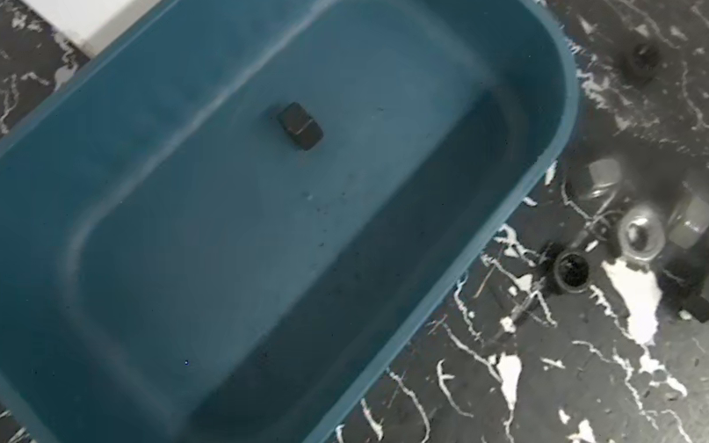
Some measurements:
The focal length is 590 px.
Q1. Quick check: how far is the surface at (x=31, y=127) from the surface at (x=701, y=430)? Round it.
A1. 0.31 m

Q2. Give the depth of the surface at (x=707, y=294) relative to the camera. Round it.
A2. 0.25 m

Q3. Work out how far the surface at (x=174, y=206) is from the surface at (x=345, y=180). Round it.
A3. 0.08 m

